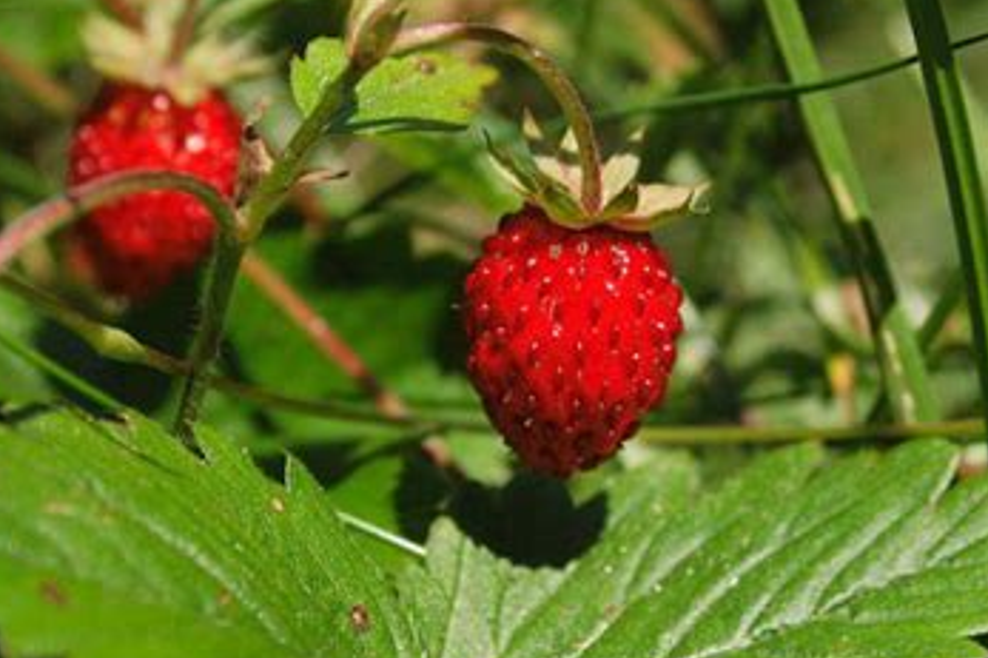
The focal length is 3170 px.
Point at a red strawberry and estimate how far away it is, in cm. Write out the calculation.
Position in the image: (570, 337)
Endpoints: (568, 474), (570, 229)
Size in the image = sqrt((570 - 568)^2 + (474 - 229)^2) = 245 px
True size: about 1.4 cm
Depth = focal length * true size / size in the image = 3170 * 1.4 / 245 = 18.1 cm
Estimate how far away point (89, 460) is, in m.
0.161
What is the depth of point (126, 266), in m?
0.214
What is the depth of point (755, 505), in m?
0.189
